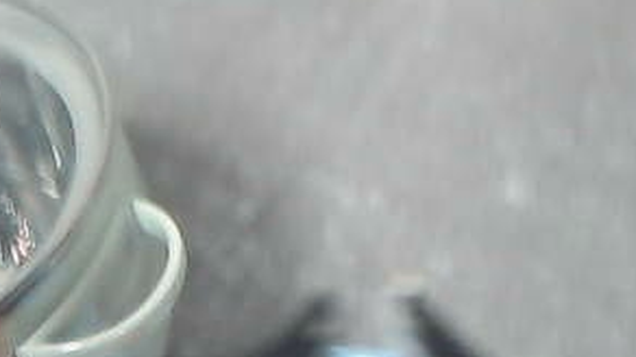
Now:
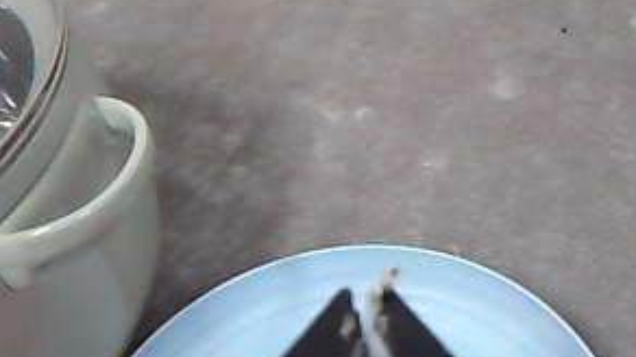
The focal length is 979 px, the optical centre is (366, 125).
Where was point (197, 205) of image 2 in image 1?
[205, 279]
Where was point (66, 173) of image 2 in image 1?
[100, 278]
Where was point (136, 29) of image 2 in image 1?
[158, 75]
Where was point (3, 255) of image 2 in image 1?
out of view
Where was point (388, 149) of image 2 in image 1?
[397, 241]
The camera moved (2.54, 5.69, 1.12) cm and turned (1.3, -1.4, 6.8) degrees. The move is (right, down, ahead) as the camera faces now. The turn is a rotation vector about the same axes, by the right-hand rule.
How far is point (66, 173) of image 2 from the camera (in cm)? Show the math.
Match in image 1: (100, 278)
Lens distortion: small
Without the rotation = (100, 278) rotated by (-1.3, 1.4, -6.8) degrees = (146, 329)
Parallax in y = 329 - 173 = 156 px
Pixels from centre = 329 - 125 = 204 px
Depth = (focal length * move down - pixels from centre * move ahead) / parallax = (979 * 5.69 - 204 * 1.12) / 156 = (5570.51 - 228.48) / 156 = 5342.03 / 156 = 34.2 cm
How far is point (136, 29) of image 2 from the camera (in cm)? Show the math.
Match in image 1: (158, 75)
Lens distortion: small
Without the rotation = (158, 75) rotated by (-1.3, 1.4, -6.8) degrees = (180, 121)
Parallax in y = 121 - 29 = 92 px
Pixels from centre = 121 - 125 = -4 px
Depth = (focal length * move down - pixels from centre * move ahead) / parallax = (979 * 5.69 - (-4) * 1.12) / 92 = (5570.51 - (-4.48)) / 92 = 5574.99 / 92 = 60.6 cm
